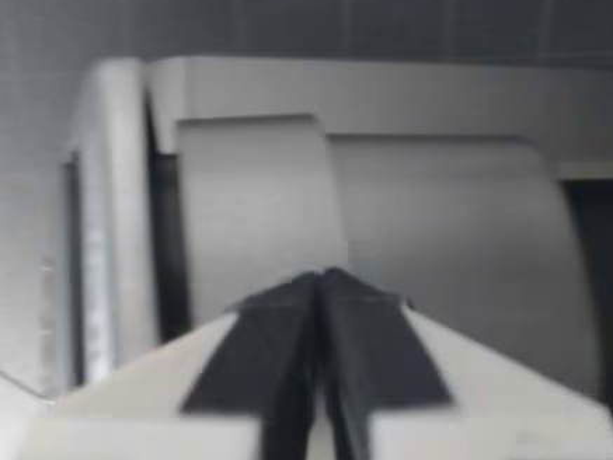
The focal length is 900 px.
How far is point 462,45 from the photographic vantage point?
40.1 centimetres

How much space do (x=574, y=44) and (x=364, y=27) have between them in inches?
3.76

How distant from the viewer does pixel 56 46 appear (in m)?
0.388

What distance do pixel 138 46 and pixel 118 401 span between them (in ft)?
1.105

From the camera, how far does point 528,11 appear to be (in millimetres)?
396

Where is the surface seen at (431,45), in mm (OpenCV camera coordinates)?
(56, -82, 401)

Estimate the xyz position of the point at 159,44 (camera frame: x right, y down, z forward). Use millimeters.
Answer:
(-64, -81, 393)

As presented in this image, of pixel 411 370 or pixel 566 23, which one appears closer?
pixel 411 370

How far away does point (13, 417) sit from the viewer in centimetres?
44.1

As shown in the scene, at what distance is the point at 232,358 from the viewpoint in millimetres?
84

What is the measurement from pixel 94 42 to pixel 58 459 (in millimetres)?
348

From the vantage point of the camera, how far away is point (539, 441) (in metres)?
0.064

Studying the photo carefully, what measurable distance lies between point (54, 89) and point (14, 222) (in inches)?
2.61

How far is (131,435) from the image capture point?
6.5 centimetres

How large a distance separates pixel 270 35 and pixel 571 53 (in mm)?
136

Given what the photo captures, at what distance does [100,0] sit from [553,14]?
0.645 feet

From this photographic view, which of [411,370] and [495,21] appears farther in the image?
[495,21]

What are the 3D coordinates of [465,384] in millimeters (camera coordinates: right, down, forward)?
(14, 13, 77)

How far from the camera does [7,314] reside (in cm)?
43.7

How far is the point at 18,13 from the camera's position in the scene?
14.92 inches
